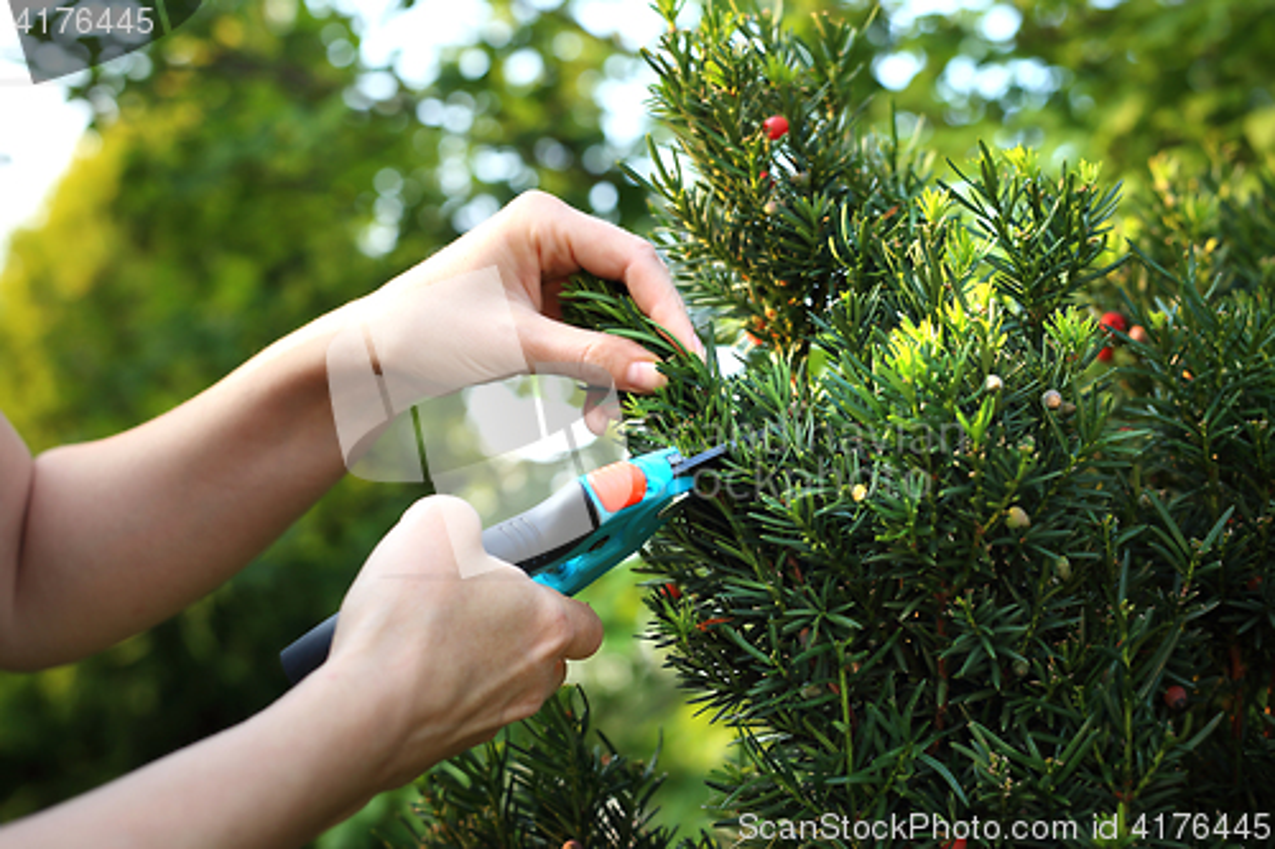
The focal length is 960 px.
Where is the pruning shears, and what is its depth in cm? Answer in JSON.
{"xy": [567, 531], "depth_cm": 38.2}
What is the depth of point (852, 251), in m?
0.376
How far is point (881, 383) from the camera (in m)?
0.314
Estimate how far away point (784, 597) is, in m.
0.335
